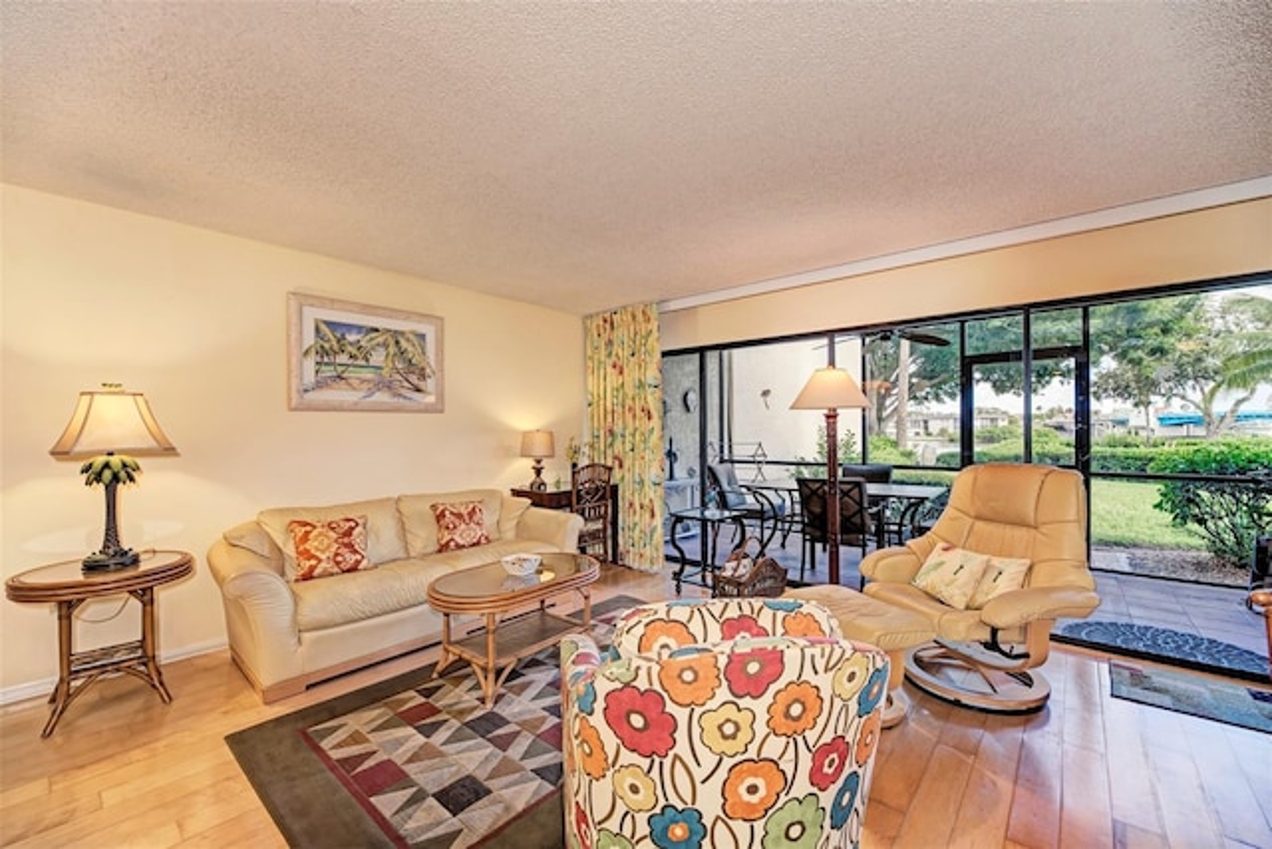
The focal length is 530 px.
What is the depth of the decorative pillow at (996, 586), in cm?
265.0
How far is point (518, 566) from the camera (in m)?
2.994
